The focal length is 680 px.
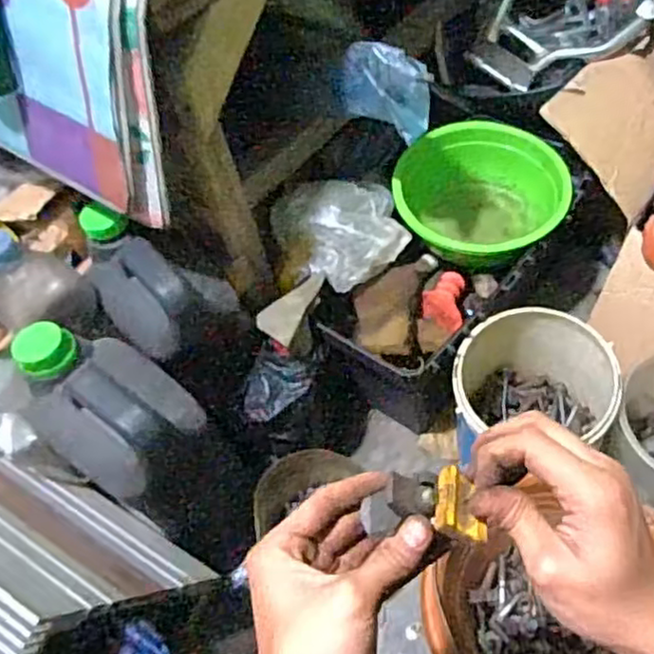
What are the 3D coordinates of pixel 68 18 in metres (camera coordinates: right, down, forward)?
(-0.194, -0.242, 0.564)

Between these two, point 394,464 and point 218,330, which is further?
point 394,464

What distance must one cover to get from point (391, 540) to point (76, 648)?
30.7 cm

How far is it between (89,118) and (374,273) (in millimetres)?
319

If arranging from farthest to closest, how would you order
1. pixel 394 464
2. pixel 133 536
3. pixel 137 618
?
1. pixel 394 464
2. pixel 133 536
3. pixel 137 618

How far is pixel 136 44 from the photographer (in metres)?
0.540

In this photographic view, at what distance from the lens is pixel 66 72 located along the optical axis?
0.599m

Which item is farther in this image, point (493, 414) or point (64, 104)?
point (493, 414)

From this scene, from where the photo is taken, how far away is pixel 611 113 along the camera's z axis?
831 mm

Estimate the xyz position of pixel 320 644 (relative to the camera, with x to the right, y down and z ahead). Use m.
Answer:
(0.000, 0.145, 0.321)

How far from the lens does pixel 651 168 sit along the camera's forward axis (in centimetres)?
83.6

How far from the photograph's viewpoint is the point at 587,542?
30.8cm

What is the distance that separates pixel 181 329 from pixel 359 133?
0.327 meters

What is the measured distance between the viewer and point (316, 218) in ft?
2.540

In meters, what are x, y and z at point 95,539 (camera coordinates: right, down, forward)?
(-0.197, 0.187, 0.653)

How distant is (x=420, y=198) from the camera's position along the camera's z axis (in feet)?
2.941

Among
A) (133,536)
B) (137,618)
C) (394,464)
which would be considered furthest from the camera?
(394,464)

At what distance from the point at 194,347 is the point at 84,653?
10.94 inches

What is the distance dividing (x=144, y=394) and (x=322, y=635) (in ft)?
1.355

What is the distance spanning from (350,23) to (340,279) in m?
0.348

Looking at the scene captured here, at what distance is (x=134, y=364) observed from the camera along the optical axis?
0.716 meters

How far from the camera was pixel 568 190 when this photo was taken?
0.803m
